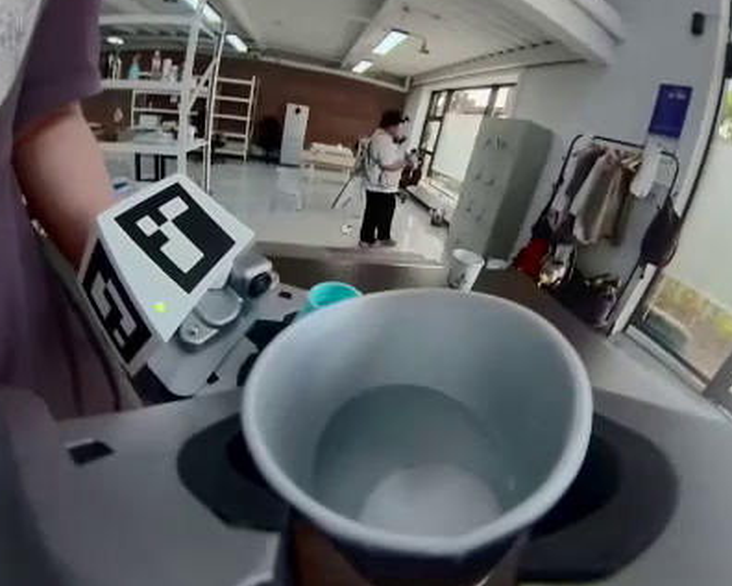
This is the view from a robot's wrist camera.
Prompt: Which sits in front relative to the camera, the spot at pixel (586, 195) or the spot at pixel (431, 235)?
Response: The spot at pixel (586, 195).

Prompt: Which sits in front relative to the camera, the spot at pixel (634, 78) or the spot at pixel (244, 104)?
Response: The spot at pixel (634, 78).

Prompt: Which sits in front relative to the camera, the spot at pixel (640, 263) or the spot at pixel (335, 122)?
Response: The spot at pixel (640, 263).

